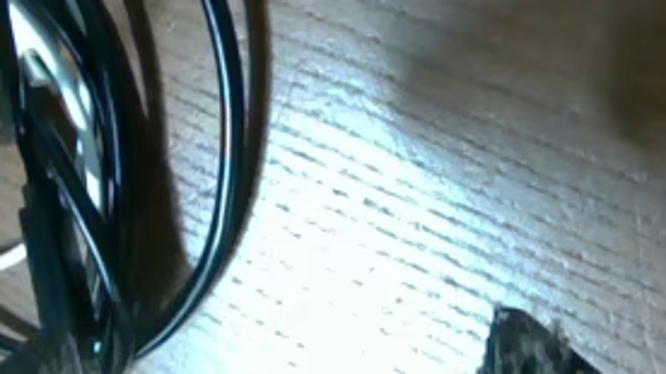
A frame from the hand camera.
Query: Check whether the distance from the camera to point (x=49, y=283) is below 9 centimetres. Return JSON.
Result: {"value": false}
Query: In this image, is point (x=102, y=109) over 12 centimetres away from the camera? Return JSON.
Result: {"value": true}
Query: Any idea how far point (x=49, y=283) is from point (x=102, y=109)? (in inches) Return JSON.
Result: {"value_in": 1.5}
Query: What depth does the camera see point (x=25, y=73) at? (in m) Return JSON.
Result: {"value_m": 0.152}
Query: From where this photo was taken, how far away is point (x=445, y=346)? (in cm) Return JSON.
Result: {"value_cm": 14.6}
